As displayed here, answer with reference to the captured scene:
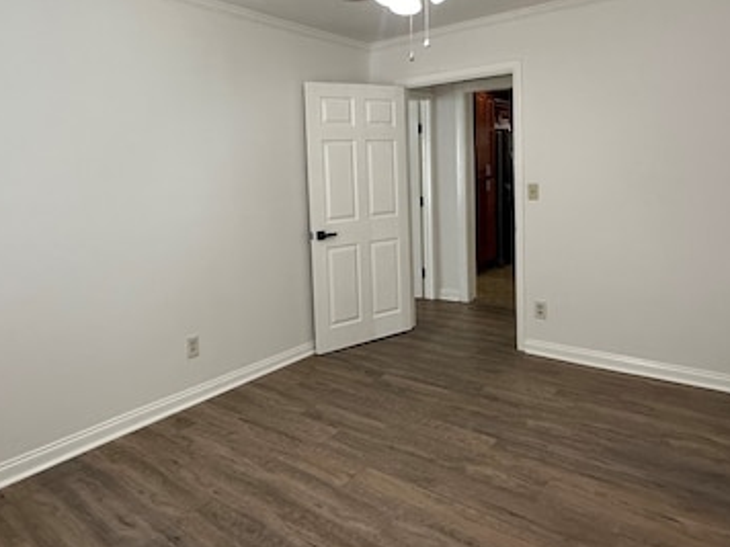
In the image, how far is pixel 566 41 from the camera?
136 inches

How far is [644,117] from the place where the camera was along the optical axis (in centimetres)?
331

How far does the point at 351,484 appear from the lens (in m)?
2.48

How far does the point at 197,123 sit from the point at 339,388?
189 centimetres

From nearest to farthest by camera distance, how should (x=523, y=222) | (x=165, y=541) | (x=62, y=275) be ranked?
(x=165, y=541) → (x=62, y=275) → (x=523, y=222)

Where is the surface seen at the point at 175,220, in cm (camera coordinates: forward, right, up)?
(307, -114, 33)

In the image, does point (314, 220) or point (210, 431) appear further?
point (314, 220)

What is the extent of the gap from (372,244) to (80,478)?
8.20ft

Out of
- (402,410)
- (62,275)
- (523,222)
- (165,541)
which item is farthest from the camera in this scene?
(523,222)

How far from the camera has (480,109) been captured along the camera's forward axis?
6.18 meters

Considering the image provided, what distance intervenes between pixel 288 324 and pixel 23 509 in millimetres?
1945

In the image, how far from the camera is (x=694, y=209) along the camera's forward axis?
327 cm

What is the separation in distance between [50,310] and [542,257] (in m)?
3.11

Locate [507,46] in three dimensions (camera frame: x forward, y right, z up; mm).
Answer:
(3682, 1009, 1646)

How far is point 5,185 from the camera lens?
231 cm

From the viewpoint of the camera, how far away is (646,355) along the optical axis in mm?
3590

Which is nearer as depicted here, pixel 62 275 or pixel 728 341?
pixel 62 275

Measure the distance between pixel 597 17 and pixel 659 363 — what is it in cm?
224

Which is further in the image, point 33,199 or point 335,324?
point 335,324

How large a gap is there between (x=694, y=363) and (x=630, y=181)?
45.9 inches

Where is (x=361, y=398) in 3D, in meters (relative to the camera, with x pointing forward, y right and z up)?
(3.35, -0.04, -0.73)

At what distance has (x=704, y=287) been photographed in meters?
3.33

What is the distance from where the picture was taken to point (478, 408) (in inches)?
125
